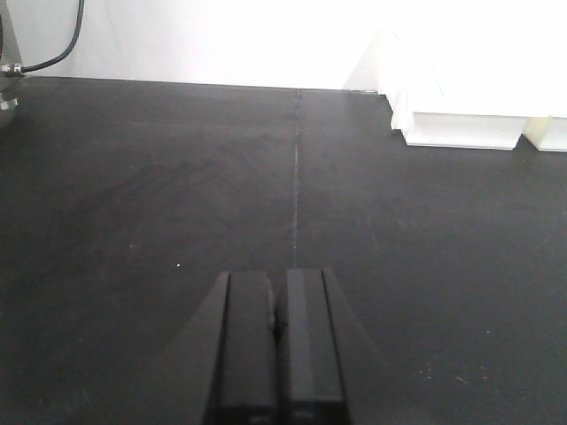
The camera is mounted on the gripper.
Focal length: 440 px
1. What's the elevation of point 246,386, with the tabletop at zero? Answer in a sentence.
It's 16.8 centimeters up.
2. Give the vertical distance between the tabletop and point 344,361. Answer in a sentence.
It's 17.0 centimeters up.
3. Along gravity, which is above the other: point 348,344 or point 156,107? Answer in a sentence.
It's point 348,344.
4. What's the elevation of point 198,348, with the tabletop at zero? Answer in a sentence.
It's 16.8 centimeters up.
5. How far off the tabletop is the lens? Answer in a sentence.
It's 23.7 centimeters up.
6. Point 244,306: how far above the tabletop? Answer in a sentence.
Its height is 16.3 centimeters.
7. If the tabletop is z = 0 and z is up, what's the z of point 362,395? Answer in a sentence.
Its height is 17.2 centimeters.
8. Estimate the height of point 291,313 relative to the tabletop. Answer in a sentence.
Its height is 16.6 centimeters.
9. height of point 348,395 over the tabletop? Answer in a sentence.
It's 17.3 centimeters up.
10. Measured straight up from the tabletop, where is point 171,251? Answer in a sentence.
It's 0.0 centimeters up.
